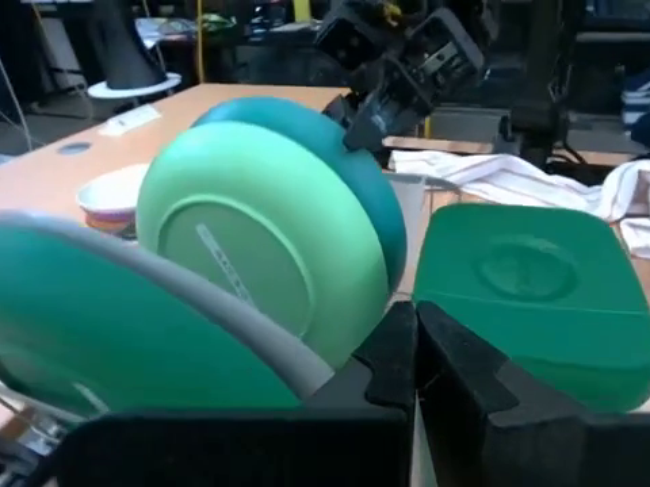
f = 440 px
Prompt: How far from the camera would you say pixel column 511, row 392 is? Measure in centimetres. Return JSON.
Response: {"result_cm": 5.9}

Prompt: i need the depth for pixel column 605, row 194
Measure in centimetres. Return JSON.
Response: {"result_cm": 64.8}

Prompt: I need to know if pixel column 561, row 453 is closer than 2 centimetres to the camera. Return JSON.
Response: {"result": false}

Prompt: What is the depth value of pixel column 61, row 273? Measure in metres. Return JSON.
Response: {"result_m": 0.184}

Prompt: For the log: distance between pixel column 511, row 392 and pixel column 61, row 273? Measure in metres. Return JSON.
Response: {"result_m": 0.181}

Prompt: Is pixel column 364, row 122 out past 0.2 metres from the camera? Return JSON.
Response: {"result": true}

